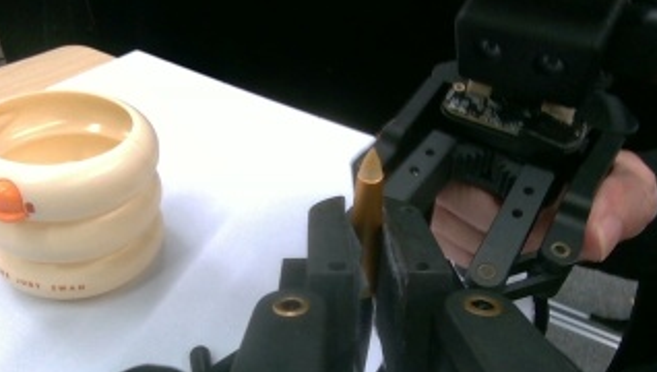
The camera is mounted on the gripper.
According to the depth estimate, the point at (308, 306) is 69 millimeters from the camera.
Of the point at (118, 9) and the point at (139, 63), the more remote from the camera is the point at (118, 9).
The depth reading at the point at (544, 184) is 144 millimeters.
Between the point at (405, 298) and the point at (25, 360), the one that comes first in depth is the point at (405, 298).
